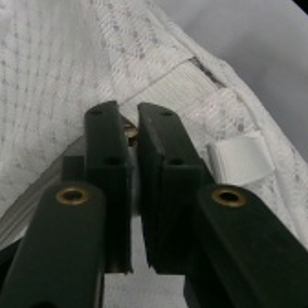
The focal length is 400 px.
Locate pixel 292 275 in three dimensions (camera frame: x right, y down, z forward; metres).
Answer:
(0.019, 0.017, 0.060)

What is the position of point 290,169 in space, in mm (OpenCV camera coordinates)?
(51, 6, 160)

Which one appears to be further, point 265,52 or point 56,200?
point 265,52

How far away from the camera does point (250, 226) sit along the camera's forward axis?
0.070 meters

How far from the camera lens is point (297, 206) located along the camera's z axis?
15.9cm

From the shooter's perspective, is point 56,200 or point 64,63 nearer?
point 56,200

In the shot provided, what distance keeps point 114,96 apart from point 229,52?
16.2 centimetres

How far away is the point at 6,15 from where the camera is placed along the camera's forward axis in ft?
0.503

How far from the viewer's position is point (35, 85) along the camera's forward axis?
0.454 feet

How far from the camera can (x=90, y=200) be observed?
7.4 centimetres

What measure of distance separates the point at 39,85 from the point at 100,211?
0.081 m

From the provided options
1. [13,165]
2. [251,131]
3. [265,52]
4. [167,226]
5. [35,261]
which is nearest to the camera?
[35,261]

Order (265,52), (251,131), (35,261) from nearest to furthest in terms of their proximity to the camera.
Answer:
(35,261)
(251,131)
(265,52)

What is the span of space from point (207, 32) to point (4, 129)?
17.7 centimetres

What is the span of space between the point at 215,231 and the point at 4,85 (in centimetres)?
10.4

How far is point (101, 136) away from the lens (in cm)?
9.4

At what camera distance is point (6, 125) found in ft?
0.436

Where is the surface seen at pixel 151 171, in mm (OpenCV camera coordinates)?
(-1, 4, 91)

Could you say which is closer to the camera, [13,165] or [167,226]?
[167,226]

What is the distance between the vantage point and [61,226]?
6.7cm

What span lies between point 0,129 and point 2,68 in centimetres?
2.6

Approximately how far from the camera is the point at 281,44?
0.310 meters

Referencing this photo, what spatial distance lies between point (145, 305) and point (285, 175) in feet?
0.244
